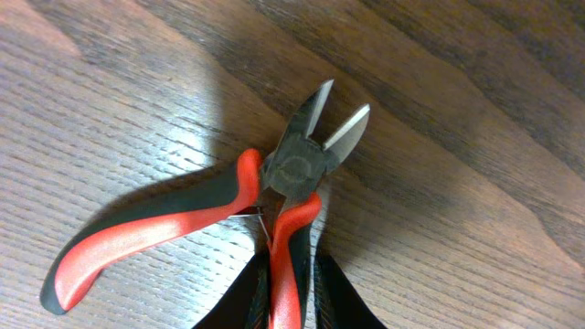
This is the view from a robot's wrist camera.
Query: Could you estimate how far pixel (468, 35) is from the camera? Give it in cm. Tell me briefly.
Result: I'd say 6.8 centimeters.
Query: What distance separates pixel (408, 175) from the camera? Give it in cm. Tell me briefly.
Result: Looks like 8.3 centimeters.
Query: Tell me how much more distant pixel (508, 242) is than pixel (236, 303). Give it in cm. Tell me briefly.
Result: Roughly 2.9 centimeters.
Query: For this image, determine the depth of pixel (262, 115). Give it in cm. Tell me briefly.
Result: Estimated at 7.7 centimeters.
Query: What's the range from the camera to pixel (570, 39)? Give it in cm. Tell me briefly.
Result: I'd estimate 6.8 centimeters.
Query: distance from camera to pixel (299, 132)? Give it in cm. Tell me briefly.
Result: It's roughly 7.6 centimeters from the lens.
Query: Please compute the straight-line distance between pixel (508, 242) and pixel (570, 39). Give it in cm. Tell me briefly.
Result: About 5.8 centimeters, straight-line.
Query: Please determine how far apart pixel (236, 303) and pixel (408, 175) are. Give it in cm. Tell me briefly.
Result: They're about 5.5 centimeters apart.
